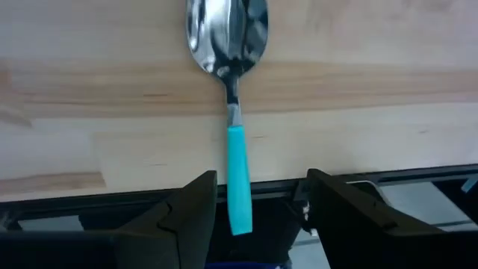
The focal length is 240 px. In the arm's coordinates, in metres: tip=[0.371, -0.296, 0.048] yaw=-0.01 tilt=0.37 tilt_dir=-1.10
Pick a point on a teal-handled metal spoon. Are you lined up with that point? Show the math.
Teal-handled metal spoon: at (233, 89)
Going straight down, the gripper lands at: (243, 116)
Offset right in the image ≈ -0.006 m
Offset up in the image ≈ 0.019 m
Image right, in the arm's axes = (cos(yaw), sin(yaw)) = (cos(-0.01), sin(-0.01)) = (1.000, -0.010)
Image up, in the arm's axes = (-sin(yaw), cos(yaw)) = (0.010, 1.000)
Move = offset right × image right + offset up × image up = -0.006 × (1.000, -0.010) + 0.019 × (0.010, 1.000) = (-0.006, 0.019) m
New position = tip + move = (0.371, -0.296) + (-0.006, 0.019) = (0.365, -0.277) m
Length of the move = √((-0.006)² + 0.019²) = 0.01992 m
Lined up (within 0.02 m)? 0.01992 < 0.02, so yes
